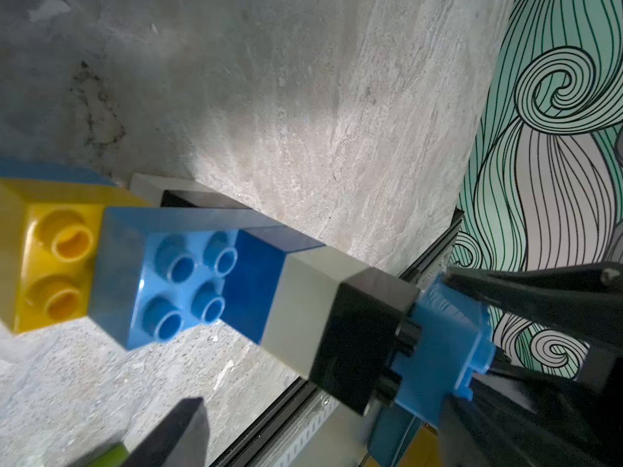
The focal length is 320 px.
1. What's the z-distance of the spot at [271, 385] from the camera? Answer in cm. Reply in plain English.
Measured from the camera, the spot at [271, 385] is 28.5 cm away.
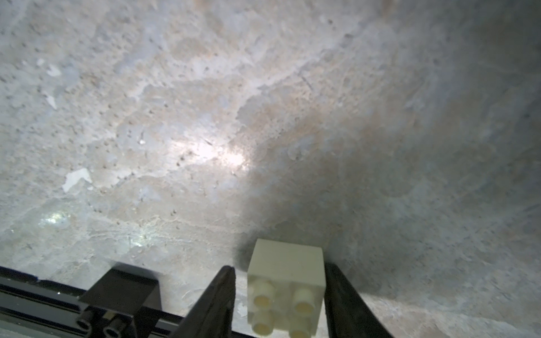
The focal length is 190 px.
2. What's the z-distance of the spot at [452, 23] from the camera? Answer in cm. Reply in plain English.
Measured from the camera, the spot at [452, 23] is 6.1 cm away.
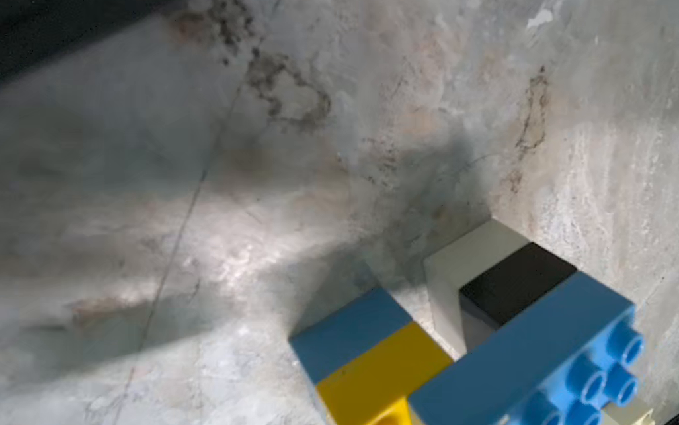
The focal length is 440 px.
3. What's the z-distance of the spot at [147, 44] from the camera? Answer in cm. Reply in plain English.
Measured from the camera, the spot at [147, 44] is 9.5 cm away.
